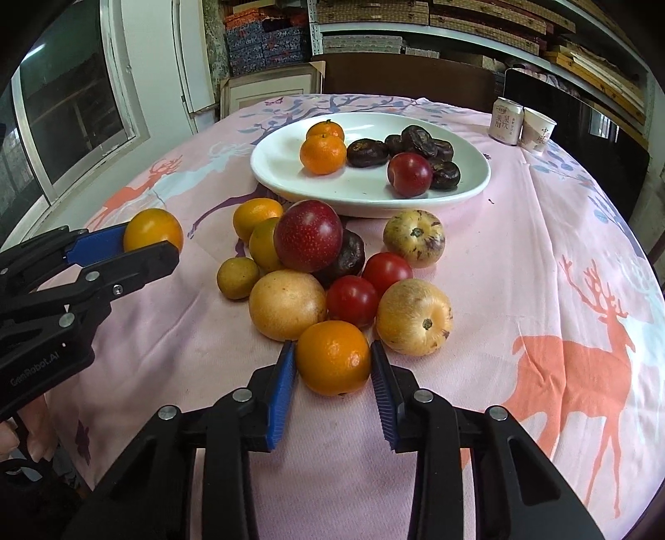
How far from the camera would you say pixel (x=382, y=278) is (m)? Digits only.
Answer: 0.143
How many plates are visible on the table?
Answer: One plate
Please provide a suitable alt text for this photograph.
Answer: Black grippers reach towards assorted fruit and vegetables on a table with a deer-patterned cloth.
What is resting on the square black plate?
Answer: The plate is round and white rather than square and black, and it holds orange fruit, a dark red fruit and several dark brown items.
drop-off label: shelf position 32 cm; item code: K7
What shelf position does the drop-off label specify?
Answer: 32 cm
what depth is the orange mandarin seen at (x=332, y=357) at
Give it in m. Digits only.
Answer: 0.105
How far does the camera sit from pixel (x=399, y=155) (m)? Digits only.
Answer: 0.199
